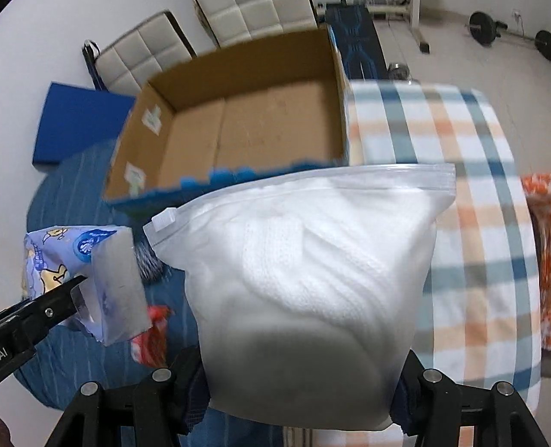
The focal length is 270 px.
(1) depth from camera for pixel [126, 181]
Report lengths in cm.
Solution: 35.9
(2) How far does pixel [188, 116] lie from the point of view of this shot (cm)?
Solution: 44.9
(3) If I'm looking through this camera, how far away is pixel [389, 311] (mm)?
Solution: 65
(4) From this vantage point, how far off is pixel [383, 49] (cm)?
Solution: 127.4
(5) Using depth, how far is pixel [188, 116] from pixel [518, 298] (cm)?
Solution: 58.4
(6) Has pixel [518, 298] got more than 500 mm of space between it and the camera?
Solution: No.
